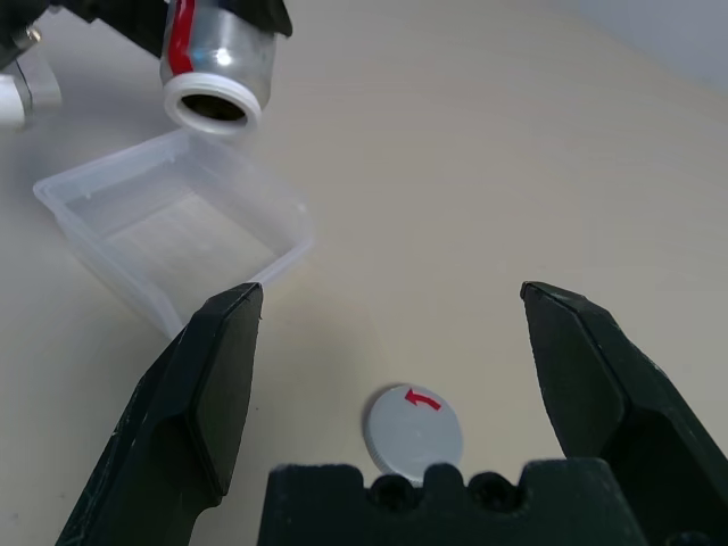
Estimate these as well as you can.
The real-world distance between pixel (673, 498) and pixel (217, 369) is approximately 82 mm.
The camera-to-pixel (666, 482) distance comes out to 72 mm.
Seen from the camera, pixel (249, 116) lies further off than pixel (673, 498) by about 161 mm.
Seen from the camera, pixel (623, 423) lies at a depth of 76 mm.
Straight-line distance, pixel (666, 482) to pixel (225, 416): 80 mm.
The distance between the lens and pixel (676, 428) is 70 mm.
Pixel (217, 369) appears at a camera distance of 90 mm.
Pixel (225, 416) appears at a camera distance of 93 mm.
